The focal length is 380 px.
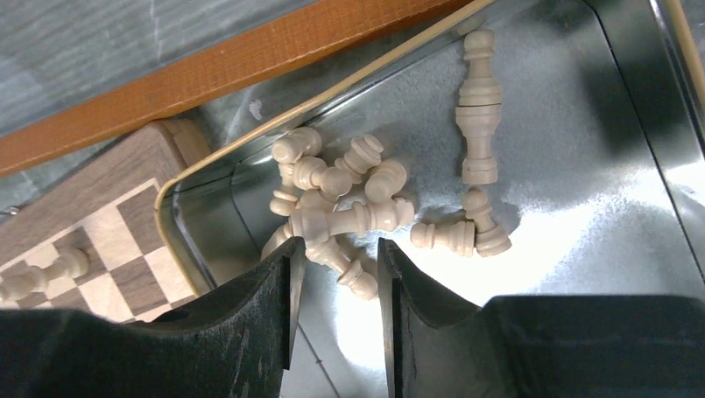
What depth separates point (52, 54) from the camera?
22.0 centimetres

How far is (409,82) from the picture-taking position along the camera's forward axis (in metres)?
0.164

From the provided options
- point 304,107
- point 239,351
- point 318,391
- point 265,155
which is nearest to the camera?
point 239,351

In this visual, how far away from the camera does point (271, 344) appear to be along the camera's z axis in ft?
0.301

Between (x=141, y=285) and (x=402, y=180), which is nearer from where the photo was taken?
(x=402, y=180)

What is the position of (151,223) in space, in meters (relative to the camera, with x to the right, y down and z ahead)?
(-0.105, 0.013, 0.199)

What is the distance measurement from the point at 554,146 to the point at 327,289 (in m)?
0.128

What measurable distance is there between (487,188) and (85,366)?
15.6 cm

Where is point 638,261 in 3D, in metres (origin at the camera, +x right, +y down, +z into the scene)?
(0.119, 0.026, 0.155)

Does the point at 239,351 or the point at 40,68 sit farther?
the point at 40,68

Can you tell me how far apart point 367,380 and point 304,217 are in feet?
0.353

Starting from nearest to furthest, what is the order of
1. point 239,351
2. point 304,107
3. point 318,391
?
point 239,351 → point 304,107 → point 318,391

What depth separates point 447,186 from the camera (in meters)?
0.170

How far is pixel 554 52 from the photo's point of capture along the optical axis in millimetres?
145

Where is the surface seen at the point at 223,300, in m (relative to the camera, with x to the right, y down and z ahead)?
(-0.029, 0.023, 0.087)

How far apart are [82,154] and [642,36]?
285mm

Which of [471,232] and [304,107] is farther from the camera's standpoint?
[471,232]

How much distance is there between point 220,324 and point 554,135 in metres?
0.144

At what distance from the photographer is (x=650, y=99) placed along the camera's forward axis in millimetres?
135

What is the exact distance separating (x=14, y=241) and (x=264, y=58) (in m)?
0.209

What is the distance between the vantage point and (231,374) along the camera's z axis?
0.209ft

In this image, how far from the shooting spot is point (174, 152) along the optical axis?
0.184 m

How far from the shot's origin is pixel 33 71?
0.743ft
